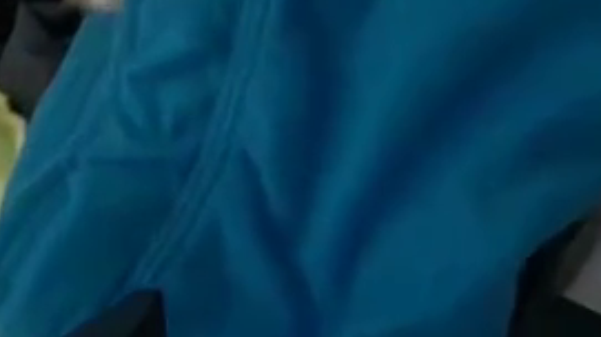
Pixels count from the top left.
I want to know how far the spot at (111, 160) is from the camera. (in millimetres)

164 millimeters or so.

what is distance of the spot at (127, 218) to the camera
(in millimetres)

It's about 161 millimeters away.

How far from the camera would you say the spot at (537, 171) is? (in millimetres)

It's roughly 139 millimeters from the lens.

